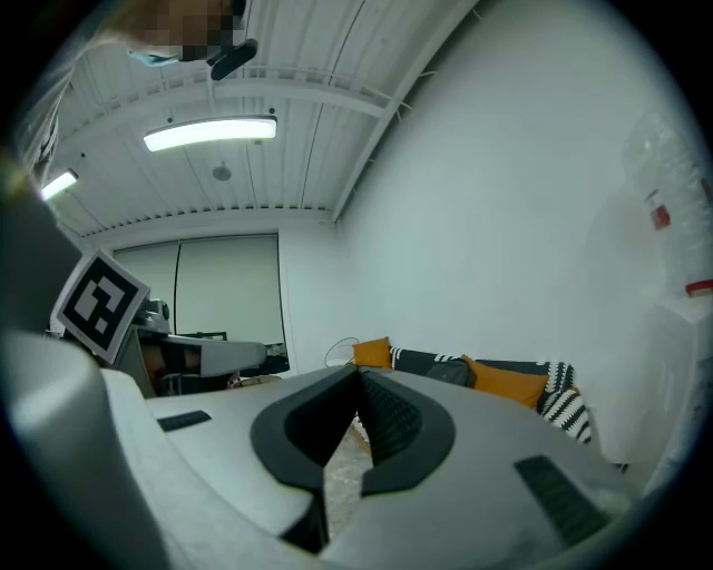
- depth of the spot at (240, 214)
- Approx. 7.1 feet.
- Which is nearer to the camera, would you say: the spot at (338, 137) or the spot at (471, 315)?
- The spot at (471, 315).
- Tell me whether the spot at (250, 301) is closer to the camera than the spot at (377, 208). Reply YES or NO.
- NO.
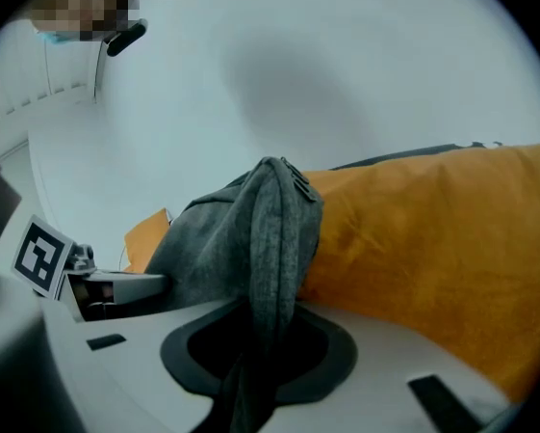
- depth of the spot at (136, 148)
- Approx. 2.4 feet.
- Which is nearer to the camera, would you say: the spot at (133, 246) or the spot at (159, 113)?
- The spot at (159, 113).
- Tell me whether the spot at (167, 187) is closer to the camera than the spot at (129, 218). Reply YES or NO.
- YES.
